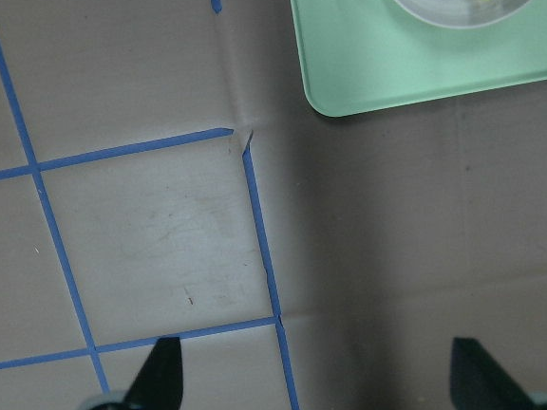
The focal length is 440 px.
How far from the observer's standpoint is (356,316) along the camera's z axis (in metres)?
0.54

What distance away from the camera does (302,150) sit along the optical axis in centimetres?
49.4

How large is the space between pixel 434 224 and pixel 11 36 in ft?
1.67

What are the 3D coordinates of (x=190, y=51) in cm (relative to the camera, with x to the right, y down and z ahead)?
(-8.9, -16.3, 46.8)

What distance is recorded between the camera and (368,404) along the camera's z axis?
22.50 inches

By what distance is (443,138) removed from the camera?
1.624 ft

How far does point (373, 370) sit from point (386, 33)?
15.92 inches

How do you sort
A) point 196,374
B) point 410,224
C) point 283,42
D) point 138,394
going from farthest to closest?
point 196,374
point 410,224
point 283,42
point 138,394

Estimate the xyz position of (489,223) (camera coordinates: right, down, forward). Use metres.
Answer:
(0.255, 0.022, 0.519)

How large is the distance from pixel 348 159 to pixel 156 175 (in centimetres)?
21.8

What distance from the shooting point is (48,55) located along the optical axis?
1.527 ft

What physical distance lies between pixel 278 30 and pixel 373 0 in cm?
10.3

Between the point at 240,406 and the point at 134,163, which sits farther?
the point at 240,406

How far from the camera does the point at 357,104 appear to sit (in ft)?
1.58

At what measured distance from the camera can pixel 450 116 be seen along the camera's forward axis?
0.49m

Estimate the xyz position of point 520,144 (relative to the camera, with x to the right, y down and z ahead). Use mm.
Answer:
(281, -69, 499)

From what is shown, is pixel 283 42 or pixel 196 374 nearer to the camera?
pixel 283 42

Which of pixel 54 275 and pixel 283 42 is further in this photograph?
pixel 54 275

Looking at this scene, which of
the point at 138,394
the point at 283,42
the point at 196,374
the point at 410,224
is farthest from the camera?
the point at 196,374

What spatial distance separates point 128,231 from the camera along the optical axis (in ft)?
1.68

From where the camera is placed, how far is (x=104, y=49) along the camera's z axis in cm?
46.5

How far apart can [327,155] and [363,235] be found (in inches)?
4.16

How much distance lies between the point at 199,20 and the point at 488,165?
35.9cm
